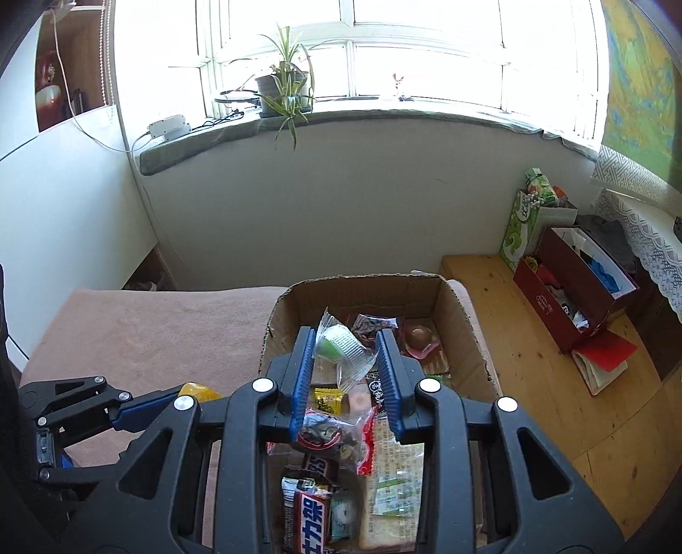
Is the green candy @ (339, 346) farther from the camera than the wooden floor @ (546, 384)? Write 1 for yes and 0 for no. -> 0
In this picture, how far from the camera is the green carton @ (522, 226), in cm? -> 63.7
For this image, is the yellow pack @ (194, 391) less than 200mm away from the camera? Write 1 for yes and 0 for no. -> 1
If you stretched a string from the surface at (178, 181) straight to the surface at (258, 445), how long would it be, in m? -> 0.792
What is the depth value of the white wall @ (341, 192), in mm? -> 670
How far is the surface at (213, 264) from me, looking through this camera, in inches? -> 32.1
